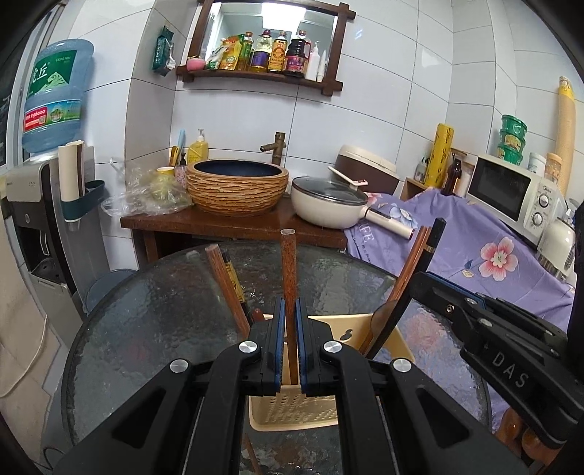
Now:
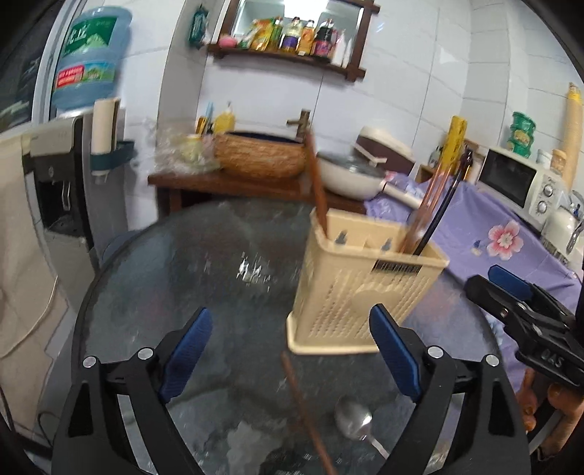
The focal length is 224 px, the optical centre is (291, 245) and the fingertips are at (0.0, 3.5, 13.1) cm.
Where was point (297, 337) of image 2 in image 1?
[258, 422]
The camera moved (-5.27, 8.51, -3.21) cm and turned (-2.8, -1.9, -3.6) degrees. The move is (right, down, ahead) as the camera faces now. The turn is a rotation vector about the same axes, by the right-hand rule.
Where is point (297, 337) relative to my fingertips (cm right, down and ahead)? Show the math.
Same point in image 1: (258, 422)
Lens distortion: too large to triangulate
Depth by eye ≈ 24.1 cm
Right of the camera ≈ 0.7 cm
Down from the camera ≈ 10.4 cm
From the fingertips = (right, down, depth) − fingertips = (0.7, 10.4, 24.1) − (0.0, 3.5, 13.1) = (0.7, 6.9, 11.0) cm
Between the fingers? no
